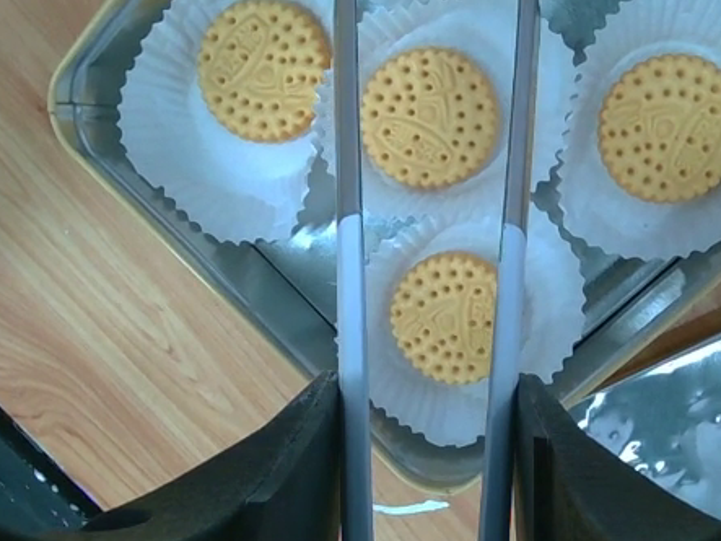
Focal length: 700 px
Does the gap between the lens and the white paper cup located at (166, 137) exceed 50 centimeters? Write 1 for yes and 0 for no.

0

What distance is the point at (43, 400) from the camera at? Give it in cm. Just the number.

32.0

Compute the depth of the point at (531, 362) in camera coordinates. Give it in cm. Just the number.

24.4

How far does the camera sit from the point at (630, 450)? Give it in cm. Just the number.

25.7

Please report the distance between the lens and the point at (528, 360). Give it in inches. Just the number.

9.6

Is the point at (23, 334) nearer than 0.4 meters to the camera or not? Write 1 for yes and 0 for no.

1

